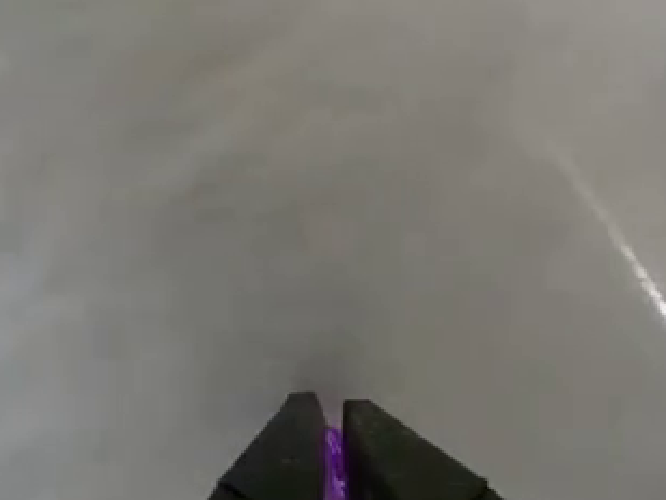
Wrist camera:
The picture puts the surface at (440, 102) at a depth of 97 mm.
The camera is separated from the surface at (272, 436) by 88 mm.
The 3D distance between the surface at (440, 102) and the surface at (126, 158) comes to 42 mm.
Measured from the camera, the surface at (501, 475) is 141 mm away.
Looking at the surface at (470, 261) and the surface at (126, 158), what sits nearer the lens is the surface at (126, 158).
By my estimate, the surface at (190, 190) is 93 mm from the camera.
